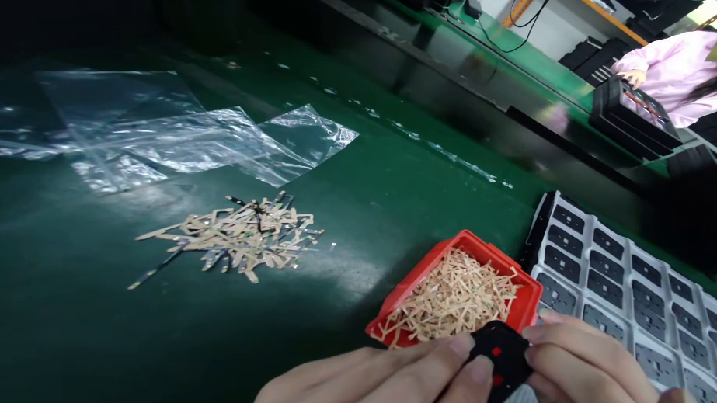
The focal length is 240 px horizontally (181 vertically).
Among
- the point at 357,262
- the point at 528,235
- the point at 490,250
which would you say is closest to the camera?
the point at 490,250

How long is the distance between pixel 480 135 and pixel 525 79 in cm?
31.8

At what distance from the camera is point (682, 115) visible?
527mm

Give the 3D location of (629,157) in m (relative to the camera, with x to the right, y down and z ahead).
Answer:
(0.929, -0.180, 0.576)

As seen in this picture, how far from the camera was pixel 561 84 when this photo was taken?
0.635 meters

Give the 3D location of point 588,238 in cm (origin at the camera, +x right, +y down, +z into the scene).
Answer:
(37.3, 9.7, 32.7)

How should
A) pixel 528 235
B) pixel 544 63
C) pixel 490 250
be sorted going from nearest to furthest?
pixel 490 250, pixel 528 235, pixel 544 63

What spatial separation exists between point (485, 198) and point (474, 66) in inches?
27.52

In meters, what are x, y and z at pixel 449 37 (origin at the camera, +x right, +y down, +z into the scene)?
(0.254, -0.692, 0.638)

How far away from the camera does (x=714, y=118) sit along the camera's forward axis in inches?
44.24

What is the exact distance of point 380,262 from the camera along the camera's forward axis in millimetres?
293

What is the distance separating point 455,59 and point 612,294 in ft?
2.971

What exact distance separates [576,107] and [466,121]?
0.413 m

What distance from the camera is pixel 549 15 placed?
4.548ft

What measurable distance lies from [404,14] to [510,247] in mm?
895

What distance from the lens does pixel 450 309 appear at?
0.242 meters

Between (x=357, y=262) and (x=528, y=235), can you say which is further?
(x=528, y=235)

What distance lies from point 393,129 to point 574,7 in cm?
260.3

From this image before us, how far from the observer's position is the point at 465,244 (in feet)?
0.945

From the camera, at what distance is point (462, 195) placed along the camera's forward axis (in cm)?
33.6

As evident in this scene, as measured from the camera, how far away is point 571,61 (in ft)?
5.324

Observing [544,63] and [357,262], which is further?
[544,63]
